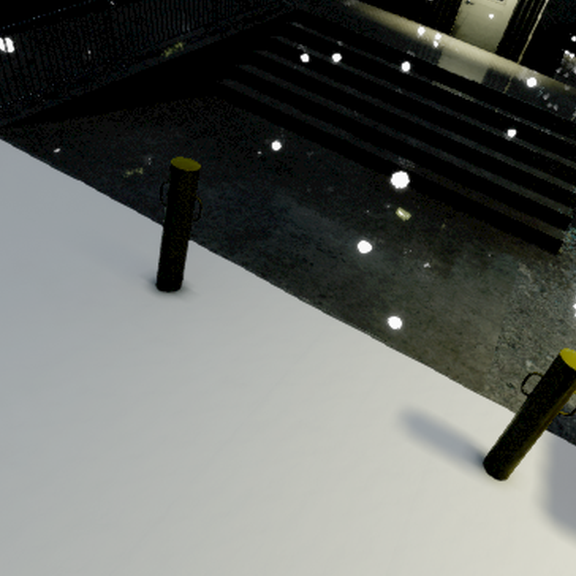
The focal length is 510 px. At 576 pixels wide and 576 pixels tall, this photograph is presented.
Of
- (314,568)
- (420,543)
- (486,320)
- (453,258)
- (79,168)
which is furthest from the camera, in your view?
(453,258)

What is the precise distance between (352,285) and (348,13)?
942 cm

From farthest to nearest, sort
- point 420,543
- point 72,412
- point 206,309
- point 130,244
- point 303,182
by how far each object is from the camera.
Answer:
1. point 303,182
2. point 130,244
3. point 206,309
4. point 72,412
5. point 420,543

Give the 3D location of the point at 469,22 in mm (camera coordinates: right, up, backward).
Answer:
(5447, 7967, -14335)

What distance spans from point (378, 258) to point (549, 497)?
3.16 meters

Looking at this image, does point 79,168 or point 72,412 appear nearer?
point 72,412

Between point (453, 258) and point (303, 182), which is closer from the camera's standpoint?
point (453, 258)

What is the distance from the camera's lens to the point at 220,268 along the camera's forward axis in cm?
494

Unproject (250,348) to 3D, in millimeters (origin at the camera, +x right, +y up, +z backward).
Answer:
(-273, -483, -4159)

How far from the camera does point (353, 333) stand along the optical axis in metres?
4.61

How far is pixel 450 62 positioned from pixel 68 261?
8.99 metres

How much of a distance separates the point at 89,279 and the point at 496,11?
47.8 feet

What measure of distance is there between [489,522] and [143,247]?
3.68m

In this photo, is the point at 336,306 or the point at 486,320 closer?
the point at 336,306

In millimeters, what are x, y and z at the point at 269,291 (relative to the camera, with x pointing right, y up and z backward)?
(-145, -31, -4833)

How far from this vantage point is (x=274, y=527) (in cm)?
303

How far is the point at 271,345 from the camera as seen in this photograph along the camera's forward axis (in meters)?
4.23

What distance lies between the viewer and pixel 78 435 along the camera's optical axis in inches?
129

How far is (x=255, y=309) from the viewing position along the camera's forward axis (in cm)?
457

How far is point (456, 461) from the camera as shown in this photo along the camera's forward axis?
3.68 m

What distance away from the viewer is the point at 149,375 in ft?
12.3

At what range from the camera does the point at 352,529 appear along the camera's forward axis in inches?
122

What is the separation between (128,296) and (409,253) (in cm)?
340
